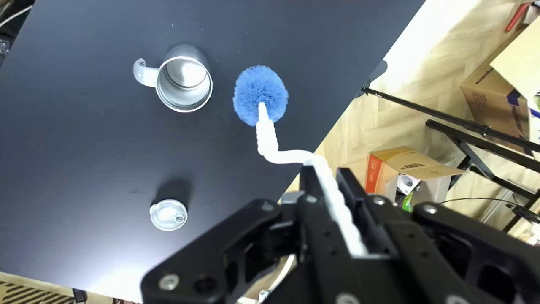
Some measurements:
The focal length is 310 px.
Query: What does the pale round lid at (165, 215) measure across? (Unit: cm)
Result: 9.2
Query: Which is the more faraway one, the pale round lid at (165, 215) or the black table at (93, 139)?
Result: pale round lid
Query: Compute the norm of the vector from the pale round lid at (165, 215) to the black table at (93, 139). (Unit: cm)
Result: 25.1
